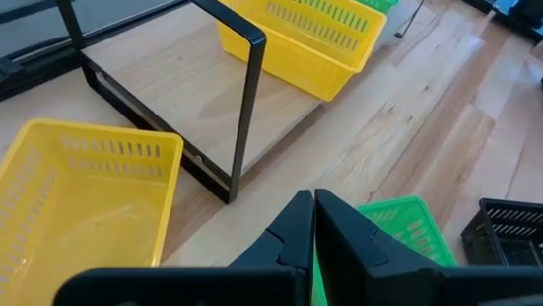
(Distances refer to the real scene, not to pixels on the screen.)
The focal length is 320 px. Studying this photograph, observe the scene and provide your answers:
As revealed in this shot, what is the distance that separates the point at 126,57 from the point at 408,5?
0.50 m

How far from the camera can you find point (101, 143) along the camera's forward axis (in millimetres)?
257

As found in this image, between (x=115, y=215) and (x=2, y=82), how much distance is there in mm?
166

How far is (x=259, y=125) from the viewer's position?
296mm

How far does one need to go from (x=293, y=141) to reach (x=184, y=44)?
154 millimetres

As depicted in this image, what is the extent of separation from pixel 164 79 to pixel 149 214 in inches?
4.97

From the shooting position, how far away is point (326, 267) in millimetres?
85

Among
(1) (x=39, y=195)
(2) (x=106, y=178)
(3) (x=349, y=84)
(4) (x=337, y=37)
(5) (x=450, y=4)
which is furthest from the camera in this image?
(5) (x=450, y=4)

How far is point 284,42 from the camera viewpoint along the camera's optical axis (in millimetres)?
295

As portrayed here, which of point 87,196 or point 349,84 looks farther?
point 349,84

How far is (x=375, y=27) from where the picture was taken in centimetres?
33.9

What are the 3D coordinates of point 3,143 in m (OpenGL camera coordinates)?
(-0.237, 0.008, -0.287)

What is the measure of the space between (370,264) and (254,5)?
14.83 inches

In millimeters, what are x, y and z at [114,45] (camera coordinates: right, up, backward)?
(-156, 106, -319)

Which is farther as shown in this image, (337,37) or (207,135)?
(337,37)

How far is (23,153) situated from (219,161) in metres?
0.14

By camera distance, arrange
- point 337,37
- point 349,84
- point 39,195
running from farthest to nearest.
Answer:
point 349,84 → point 337,37 → point 39,195

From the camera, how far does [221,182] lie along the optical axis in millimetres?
280

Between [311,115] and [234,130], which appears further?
[311,115]

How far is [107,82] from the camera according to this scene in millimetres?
306

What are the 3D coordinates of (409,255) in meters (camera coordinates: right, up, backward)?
(0.027, -0.020, -0.062)

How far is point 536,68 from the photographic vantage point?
53.6 centimetres

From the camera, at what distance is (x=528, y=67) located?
533mm
